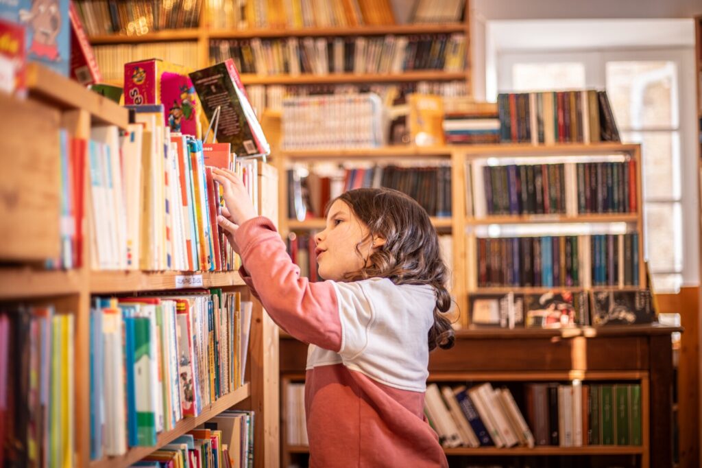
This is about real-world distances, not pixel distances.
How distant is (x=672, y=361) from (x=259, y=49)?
2505mm

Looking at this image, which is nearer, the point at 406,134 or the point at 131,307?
the point at 131,307

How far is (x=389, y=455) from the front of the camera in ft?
4.39

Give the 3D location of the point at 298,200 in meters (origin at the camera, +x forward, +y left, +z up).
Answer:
(3.16, 0.23, 0.15)

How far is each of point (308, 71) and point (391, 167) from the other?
3.00 ft

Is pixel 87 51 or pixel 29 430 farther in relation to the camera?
pixel 87 51

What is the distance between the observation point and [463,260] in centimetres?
301

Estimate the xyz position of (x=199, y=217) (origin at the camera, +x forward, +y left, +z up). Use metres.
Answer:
(1.27, 0.27, 0.03)

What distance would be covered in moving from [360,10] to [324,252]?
2608 millimetres

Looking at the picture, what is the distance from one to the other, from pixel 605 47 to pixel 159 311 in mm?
3590

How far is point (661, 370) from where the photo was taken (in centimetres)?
257

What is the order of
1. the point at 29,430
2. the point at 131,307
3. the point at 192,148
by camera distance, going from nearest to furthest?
the point at 29,430, the point at 131,307, the point at 192,148

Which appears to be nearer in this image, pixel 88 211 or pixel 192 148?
pixel 88 211

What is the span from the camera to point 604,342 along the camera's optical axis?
260cm

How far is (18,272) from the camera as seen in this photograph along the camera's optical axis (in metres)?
0.80

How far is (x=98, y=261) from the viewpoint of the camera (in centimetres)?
97

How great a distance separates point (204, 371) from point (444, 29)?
2847 millimetres

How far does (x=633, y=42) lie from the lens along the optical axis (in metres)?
3.98

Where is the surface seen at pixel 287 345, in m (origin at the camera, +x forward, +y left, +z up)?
(2.66, 0.24, -0.42)

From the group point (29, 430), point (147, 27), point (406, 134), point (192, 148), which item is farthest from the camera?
point (147, 27)

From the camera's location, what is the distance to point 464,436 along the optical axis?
268cm

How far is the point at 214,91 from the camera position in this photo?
1438mm

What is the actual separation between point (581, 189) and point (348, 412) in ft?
6.52
